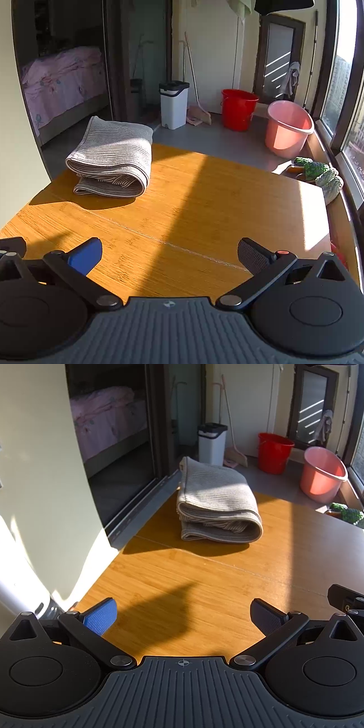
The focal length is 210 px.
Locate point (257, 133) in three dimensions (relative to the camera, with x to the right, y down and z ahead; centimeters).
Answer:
(66.3, -42.9, 172.0)

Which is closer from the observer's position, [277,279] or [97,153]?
[277,279]

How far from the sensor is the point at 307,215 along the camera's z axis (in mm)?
356

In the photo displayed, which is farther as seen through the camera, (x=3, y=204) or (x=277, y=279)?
(x=3, y=204)

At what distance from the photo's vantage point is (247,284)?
6.4 centimetres

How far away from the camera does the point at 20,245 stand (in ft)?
0.326

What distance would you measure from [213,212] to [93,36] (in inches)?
74.00

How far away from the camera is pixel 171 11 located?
1438mm

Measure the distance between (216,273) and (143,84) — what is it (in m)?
1.833

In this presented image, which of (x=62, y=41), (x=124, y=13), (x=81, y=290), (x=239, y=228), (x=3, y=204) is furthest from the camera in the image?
(x=62, y=41)

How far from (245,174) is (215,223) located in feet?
0.525

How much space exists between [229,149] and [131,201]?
4.083 feet

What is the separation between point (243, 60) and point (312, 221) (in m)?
1.757

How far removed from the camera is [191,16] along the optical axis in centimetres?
142.4

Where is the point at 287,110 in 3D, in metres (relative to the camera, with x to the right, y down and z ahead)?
(0.880, -0.602, 1.524)

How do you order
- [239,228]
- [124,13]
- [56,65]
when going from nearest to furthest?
[239,228], [124,13], [56,65]

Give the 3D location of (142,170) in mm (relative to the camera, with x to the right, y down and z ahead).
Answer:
(-67, -20, 351)

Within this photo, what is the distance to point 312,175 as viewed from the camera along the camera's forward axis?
1096 millimetres

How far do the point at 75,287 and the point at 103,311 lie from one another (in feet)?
0.052

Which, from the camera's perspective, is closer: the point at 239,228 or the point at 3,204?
the point at 239,228

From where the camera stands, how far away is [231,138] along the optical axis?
5.302 ft

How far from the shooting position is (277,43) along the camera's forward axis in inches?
56.15

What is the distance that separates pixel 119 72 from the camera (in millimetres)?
1161
